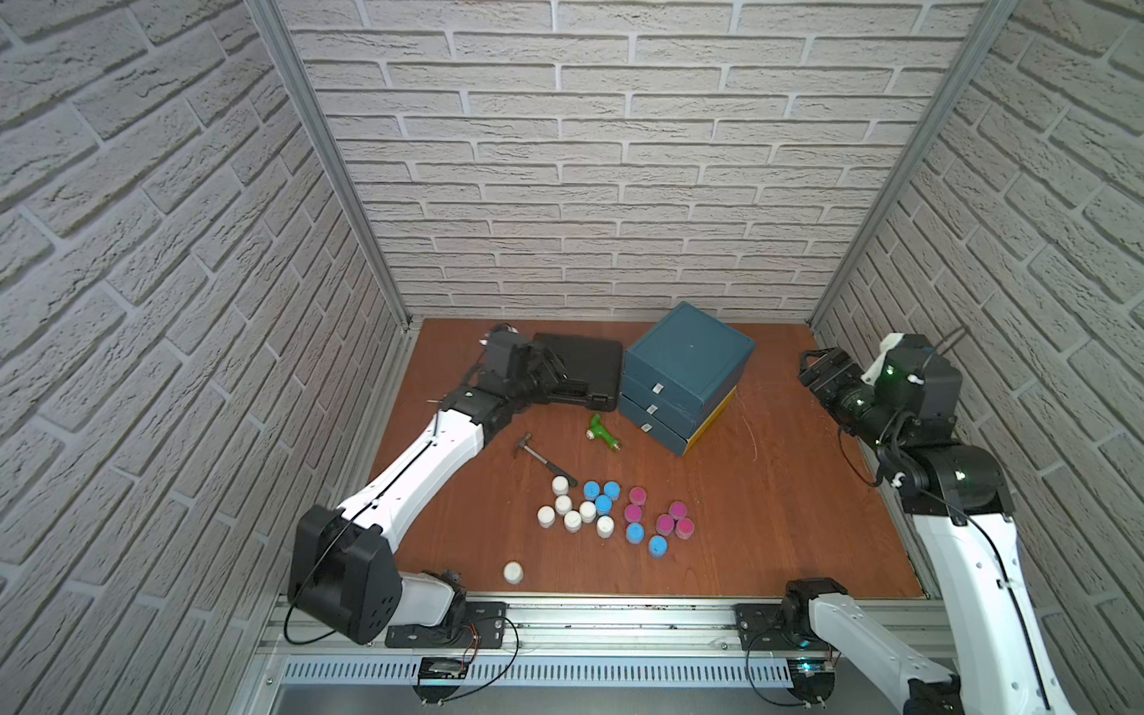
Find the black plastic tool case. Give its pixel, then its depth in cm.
(559, 368), 74.9 cm
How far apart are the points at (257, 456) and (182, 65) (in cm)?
56.8
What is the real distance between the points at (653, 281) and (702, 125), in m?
0.41
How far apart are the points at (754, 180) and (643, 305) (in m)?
0.43
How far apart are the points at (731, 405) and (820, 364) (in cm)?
48.2
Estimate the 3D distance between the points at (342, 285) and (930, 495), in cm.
107.9
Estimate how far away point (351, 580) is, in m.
0.41
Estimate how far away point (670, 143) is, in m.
0.89
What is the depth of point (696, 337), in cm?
90.9
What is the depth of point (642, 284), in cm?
118.4
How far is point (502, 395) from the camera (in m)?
0.62
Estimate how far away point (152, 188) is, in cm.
52.8
